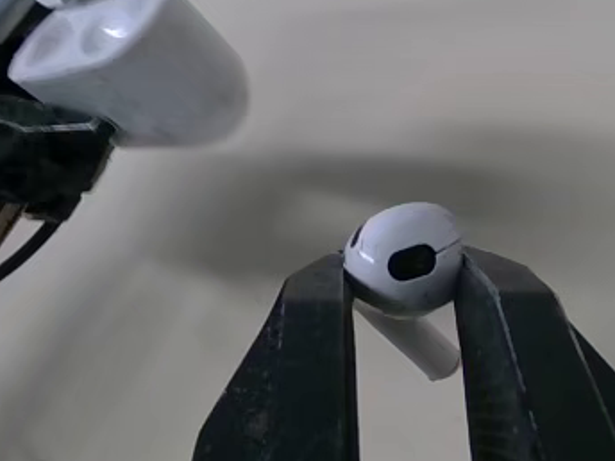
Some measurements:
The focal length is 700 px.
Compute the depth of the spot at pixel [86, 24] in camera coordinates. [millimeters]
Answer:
152
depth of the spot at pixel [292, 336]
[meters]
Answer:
0.075
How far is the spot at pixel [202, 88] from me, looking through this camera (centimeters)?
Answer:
14.6
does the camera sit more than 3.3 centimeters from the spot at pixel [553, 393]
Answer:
yes
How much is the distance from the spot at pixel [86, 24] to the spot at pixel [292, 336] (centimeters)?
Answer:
10.6
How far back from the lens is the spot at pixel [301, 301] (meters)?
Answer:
0.082
